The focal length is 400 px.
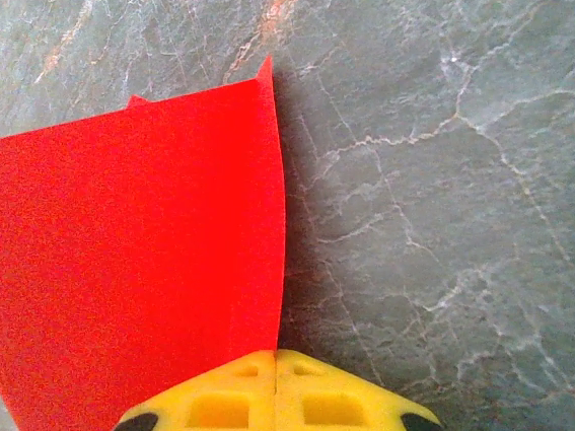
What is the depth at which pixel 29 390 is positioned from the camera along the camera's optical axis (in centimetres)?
10.9

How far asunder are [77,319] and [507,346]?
0.342ft

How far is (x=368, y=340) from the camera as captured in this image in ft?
0.296

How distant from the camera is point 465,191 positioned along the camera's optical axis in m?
0.077

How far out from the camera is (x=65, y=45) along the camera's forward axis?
0.199 metres

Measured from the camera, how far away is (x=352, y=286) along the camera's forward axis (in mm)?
93

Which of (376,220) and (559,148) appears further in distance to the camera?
(376,220)

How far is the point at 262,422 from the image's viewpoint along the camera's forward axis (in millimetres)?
61

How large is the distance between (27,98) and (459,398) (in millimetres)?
269

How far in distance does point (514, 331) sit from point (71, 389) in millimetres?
113

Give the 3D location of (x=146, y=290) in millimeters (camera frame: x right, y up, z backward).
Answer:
(-39, -21, -108)

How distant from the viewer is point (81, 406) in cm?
11.0

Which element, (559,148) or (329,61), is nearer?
(559,148)

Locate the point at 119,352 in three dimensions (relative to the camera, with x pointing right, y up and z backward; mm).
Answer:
(-47, -38, -109)

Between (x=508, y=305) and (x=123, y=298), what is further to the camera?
(x=123, y=298)

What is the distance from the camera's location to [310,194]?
0.331 feet

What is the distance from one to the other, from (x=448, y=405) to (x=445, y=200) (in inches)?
1.61

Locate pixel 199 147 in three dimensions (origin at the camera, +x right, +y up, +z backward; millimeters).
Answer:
(-24, 18, -106)

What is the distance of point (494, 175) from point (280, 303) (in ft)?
0.186

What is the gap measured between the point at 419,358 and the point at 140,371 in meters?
0.076

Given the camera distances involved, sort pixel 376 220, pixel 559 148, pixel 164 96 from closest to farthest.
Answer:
pixel 559 148 → pixel 376 220 → pixel 164 96

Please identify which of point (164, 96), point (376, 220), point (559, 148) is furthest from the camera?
point (164, 96)

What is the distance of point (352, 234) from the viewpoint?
0.306ft
